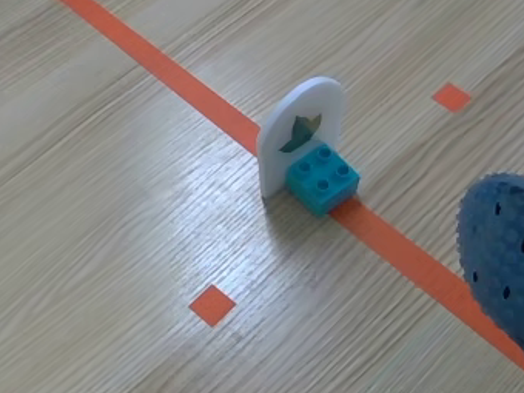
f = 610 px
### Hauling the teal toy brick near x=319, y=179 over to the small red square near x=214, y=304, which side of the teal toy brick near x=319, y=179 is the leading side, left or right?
left

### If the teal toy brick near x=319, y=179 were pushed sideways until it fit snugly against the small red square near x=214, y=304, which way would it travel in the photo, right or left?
left

